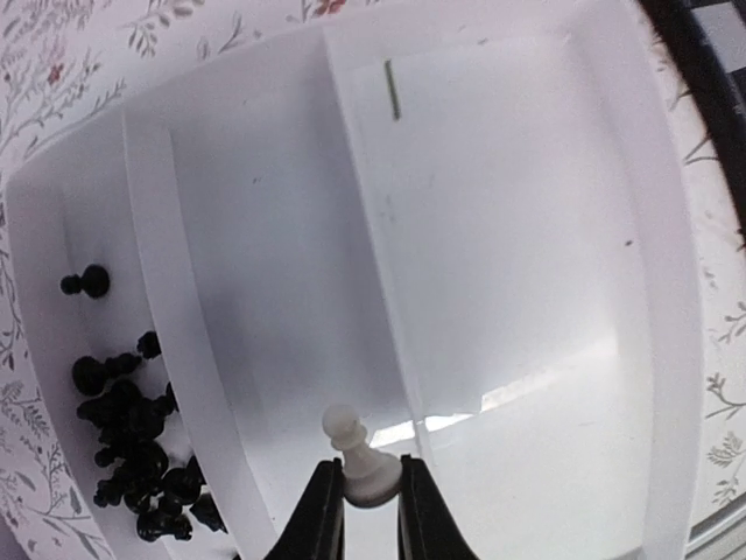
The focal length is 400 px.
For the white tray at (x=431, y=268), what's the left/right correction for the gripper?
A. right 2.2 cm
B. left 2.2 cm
A
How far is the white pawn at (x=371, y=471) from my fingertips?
1.4 cm
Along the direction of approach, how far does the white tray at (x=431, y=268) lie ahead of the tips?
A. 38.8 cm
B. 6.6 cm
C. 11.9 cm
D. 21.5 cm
B
